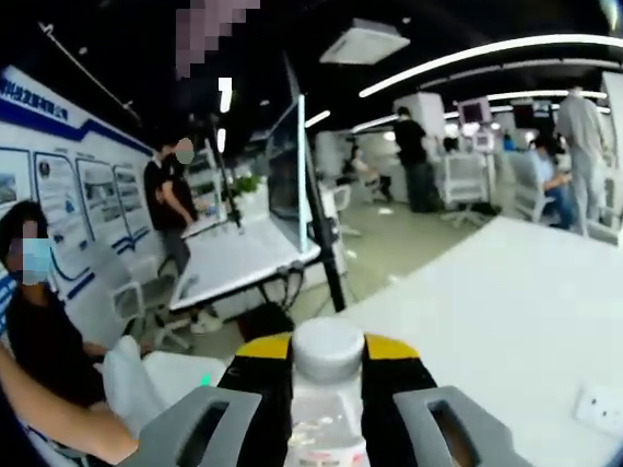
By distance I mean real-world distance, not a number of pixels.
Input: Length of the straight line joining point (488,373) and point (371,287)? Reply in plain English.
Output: Straight-line distance, point (488,373) to point (371,287): 1668 millimetres.
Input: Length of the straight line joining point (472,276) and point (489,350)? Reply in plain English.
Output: Straight-line distance, point (472,276) to point (489,350): 217 millimetres.
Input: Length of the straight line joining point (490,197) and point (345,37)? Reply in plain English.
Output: Straight-line distance, point (490,197) to point (345,37): 2872 millimetres.
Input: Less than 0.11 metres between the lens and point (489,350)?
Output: nope
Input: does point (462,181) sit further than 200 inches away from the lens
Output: nope
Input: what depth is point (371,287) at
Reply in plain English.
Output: From the lens, point (371,287) is about 1826 millimetres away.
